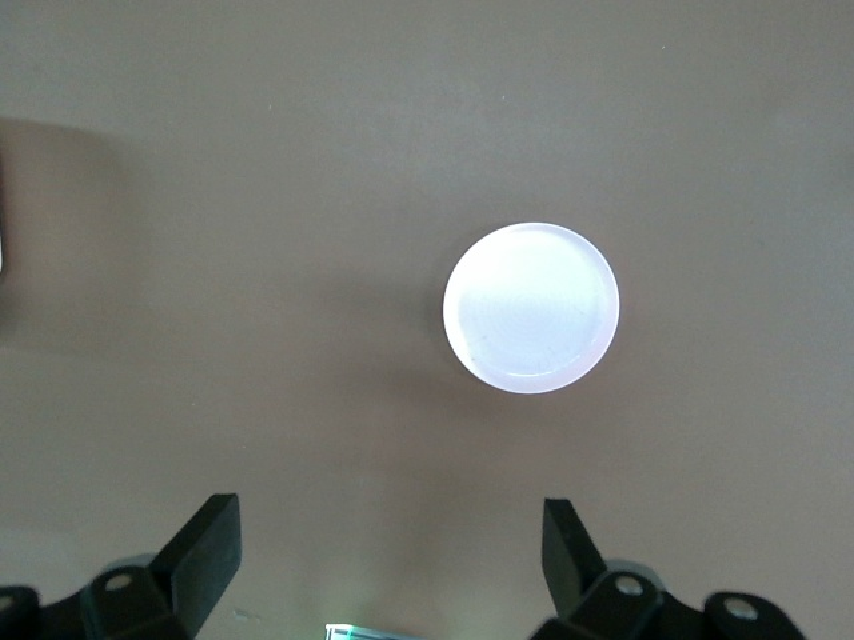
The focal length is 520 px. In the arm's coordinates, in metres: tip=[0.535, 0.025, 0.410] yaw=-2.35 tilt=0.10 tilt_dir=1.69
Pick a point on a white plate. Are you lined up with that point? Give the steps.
White plate: at (531, 296)
Where the gripper would land: (440, 304)
Gap right in the picture ≈ 0.099 m
Gap up in the picture ≈ 0.006 m
Picture right, in the arm's axes = (cos(yaw), sin(yaw)) = (cos(-2.35), sin(-2.35)) = (-0.703, -0.711)
Picture up, in the arm's axes = (-sin(yaw), cos(yaw)) = (0.711, -0.703)
Move = gap right * picture right + gap up * picture up = 0.099 * (-0.703, -0.711) + 0.006 * (0.711, -0.703) = (-0.065, -0.075) m
Goal = tip + move = (0.535, 0.025) + (-0.065, -0.075) = (0.470, -0.050) m
Length of the move = sqrt((-0.065)^2 + (-0.075)^2) = 0.099 m
Lined up (within 0.02 m)? 0.099 >= 0.02, so no
